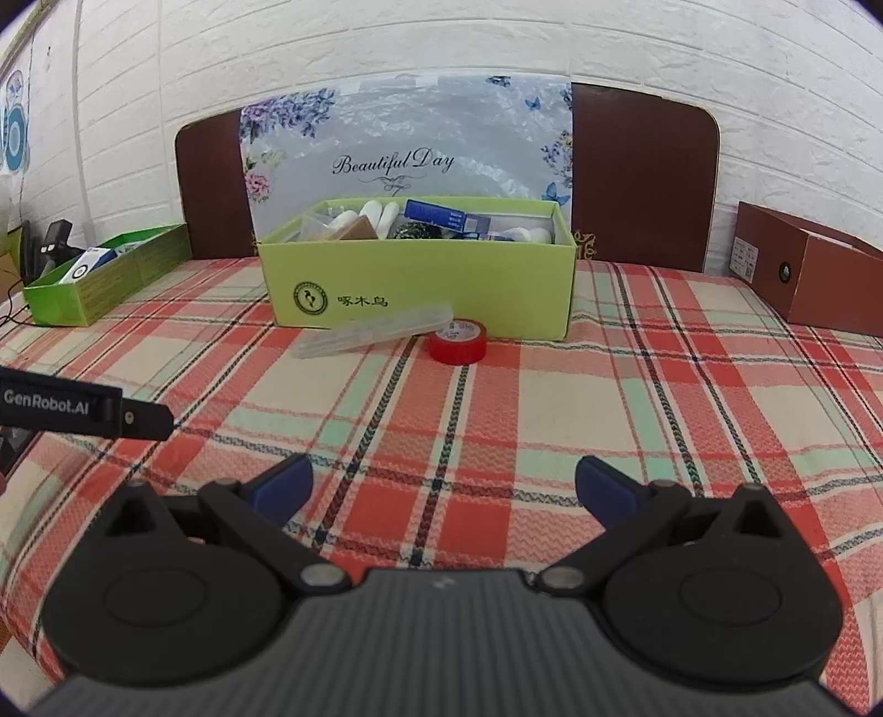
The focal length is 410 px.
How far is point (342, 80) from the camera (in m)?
0.474
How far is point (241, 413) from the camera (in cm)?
27.3
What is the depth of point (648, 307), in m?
0.393
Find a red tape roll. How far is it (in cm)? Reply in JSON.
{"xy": [458, 344], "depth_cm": 31.3}
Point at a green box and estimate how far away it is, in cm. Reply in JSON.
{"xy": [513, 287], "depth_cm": 32.2}
